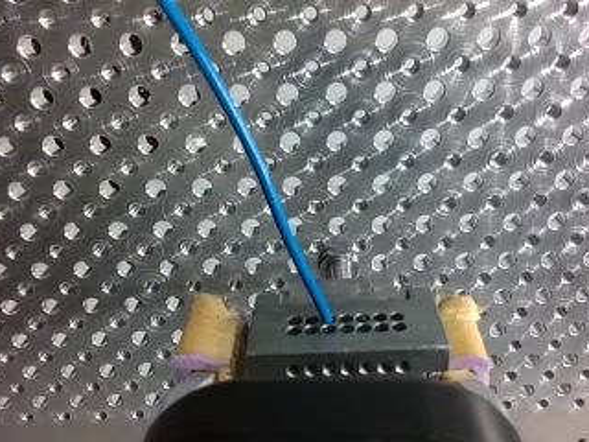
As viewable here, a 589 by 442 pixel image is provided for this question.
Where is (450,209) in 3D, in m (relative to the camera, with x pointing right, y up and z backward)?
(0.067, 0.005, -0.236)

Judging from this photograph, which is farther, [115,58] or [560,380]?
[560,380]

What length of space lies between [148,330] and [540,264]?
0.185 metres

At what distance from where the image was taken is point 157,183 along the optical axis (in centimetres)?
23.6

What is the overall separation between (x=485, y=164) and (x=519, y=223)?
1.30 inches

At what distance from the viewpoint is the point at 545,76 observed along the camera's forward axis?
0.689 feet

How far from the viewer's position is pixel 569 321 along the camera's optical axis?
10.18 inches

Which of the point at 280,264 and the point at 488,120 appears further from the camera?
the point at 280,264

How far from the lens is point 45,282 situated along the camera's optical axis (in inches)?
10.16

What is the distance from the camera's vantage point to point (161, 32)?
0.210 m

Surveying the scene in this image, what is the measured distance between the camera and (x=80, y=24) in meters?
0.210

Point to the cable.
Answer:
(256, 157)

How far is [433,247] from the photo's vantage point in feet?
0.802

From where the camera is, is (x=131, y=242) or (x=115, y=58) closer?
(x=115, y=58)

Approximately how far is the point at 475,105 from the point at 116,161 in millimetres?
146

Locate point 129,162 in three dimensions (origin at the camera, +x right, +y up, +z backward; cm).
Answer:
(-6.8, 2.4, -23.4)

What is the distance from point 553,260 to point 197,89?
0.561ft

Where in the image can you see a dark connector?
(343, 339)

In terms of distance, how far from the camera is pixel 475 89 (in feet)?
0.702
